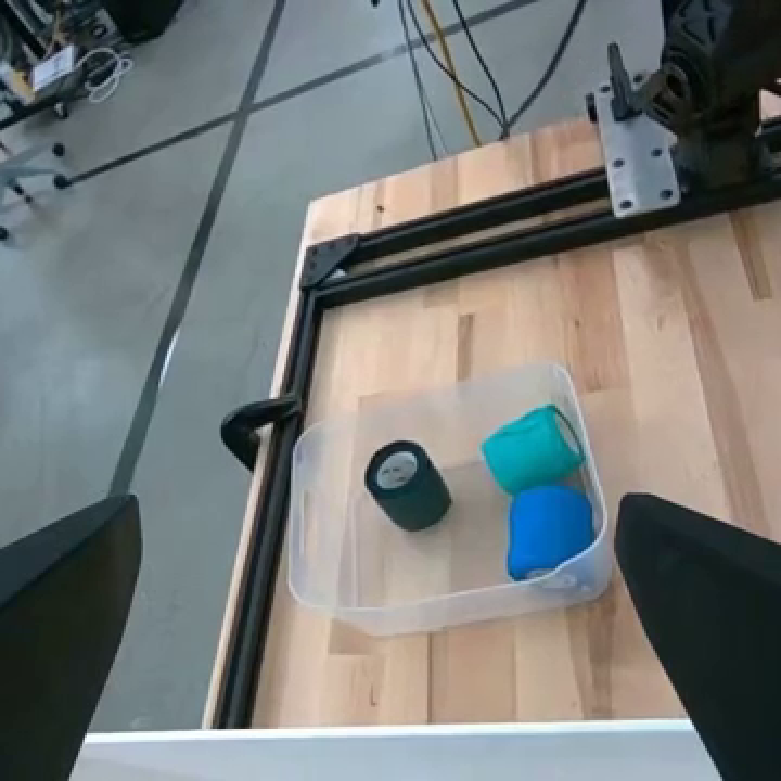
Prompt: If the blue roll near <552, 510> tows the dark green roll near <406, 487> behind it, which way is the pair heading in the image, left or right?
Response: right

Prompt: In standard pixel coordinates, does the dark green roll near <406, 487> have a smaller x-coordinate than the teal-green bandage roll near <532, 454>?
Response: yes

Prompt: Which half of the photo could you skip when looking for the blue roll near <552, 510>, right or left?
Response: left

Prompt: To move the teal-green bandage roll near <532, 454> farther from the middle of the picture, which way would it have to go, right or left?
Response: right

